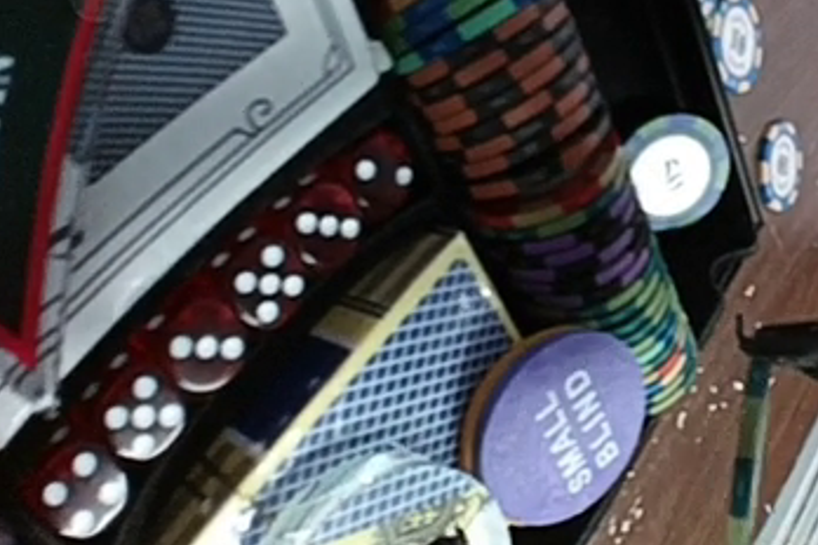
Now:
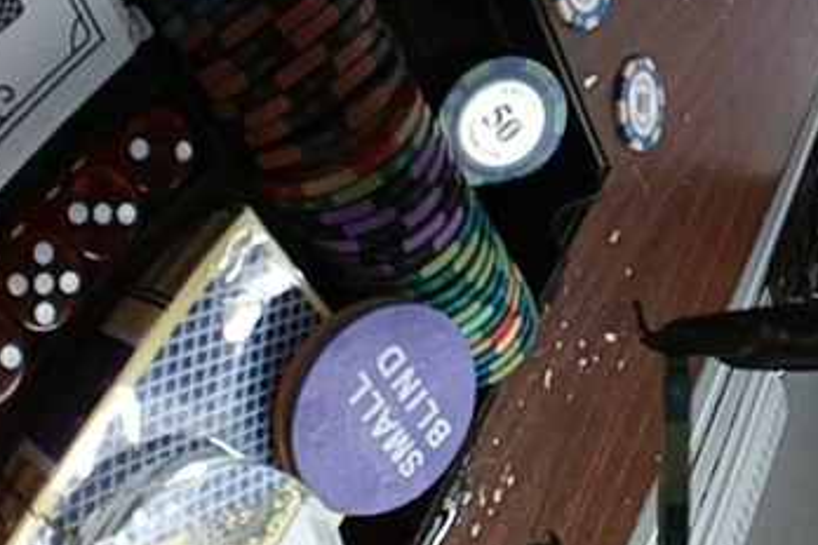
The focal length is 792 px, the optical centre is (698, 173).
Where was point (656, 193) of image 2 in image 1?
[788, 253]
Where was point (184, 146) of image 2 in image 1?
[405, 172]
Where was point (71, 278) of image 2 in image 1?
[296, 282]
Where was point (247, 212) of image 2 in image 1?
[460, 237]
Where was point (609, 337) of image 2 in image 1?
[738, 385]
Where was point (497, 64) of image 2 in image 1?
[670, 120]
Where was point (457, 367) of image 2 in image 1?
[630, 395]
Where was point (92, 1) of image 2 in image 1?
[348, 32]
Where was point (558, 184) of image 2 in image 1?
[717, 235]
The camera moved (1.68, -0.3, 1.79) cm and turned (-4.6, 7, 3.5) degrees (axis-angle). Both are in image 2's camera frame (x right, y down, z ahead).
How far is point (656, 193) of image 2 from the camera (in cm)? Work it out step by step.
In image 1: (788, 253)
Lens distortion: small
With the camera's turn undone = (788, 253) rotated by (4.6, -7, -3.5) degrees = (693, 186)
Parallax in x = 693 − 656 = 37 px
Pixels from centre = 693 − 698 = -5 px
Depth = (focal length × move right − pixels from centre × move ahead) ÷ parallax = (792 × 1.68 − (-5) × 1.79) ÷ 37 = (1330.56 − (-8.95)) ÷ 37 = 1339.51 ÷ 37 = 36.2 cm
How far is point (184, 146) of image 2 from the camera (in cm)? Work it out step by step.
In image 1: (405, 172)
Lens distortion: too large to triangulate
Depth ≈ 12.2 cm
